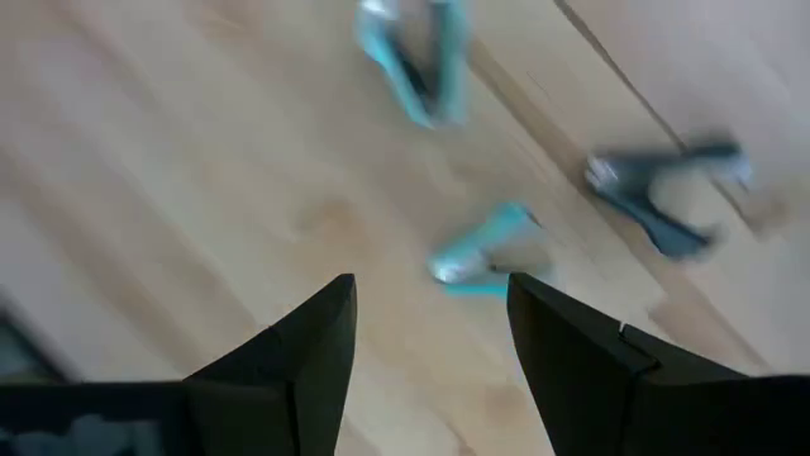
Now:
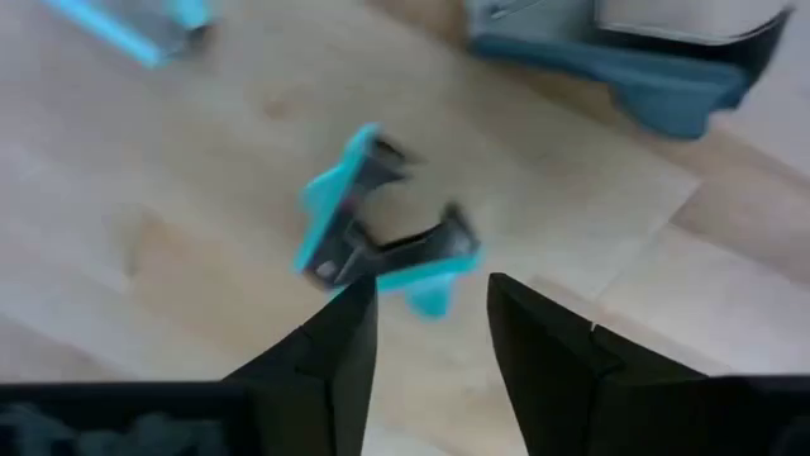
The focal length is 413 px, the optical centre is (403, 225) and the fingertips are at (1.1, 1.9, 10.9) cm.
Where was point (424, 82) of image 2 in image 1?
[556, 192]
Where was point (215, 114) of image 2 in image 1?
[426, 161]
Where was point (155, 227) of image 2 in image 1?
[341, 208]
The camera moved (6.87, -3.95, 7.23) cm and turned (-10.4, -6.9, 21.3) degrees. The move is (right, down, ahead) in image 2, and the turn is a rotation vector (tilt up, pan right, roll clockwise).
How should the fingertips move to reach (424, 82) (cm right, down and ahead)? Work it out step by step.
Match in image 1: (556, 192)
Lens distortion: small
Without the rotation = (556, 192) rotated by (10.4, 6.9, -21.3) degrees = (583, 43)
Disparity in x = 583 − 424 = 159 px
Pixels from centre = 583 − 403 = 180 px
Depth = (focal length × move right − pixels from centre × move ahead) ÷ disparity = (413 × 6.87 − 180 × 7.23) ÷ 159 = (2837.31 − 1301.4) ÷ 159 = 1535.91 ÷ 159 = 9.7 cm
Right of the camera = (x − centre x) × depth ÷ focal length = (424 − 403) × 9.7 ÷ 413 = 0.5 cm
Down from the camera = (y − centre y) × depth ÷ focal length = (82 − 225) × 9.7 ÷ 413 = -3.4 cm
From the fingertips = (right, down, depth) − fingertips = (0.5, -3.4, 9.7) − (1.1, 1.9, 10.9) = (-0.6, -5.3, -1.2) cm
Is that point where the fingertips would close? no
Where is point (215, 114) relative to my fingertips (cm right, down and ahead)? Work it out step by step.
Match in image 1: (426, 161)
Lens distortion: small
Without the rotation = (426, 161) rotated by (10.4, 6.9, -21.3) degrees = (437, 68)
Disparity in x = 437 − 215 = 222 px
Pixels from centre = 437 − 403 = 34 px
Depth = (focal length × move right − pixels from centre × move ahead) ÷ disparity = (413 × 6.87 − 34 × 7.23) ÷ 222 = (2837.31 − 245.82) ÷ 222 = 2591.49 ÷ 222 = 11.7 cm
Right of the camera = (x − centre x) × depth ÷ focal length = (215 − 403) × 11.7 ÷ 413 = -5.3 cm
Down from the camera = (y − centre y) × depth ÷ focal length = (114 − 225) × 11.7 ÷ 413 = -3.1 cm
From the fingertips = (right, down, depth) − fingertips = (-5.3, -3.1, 11.7) − (1.1, 1.9, 10.9) = (-6.4, -5.0, 0.8) cm
Is that point where the fingertips would close? no
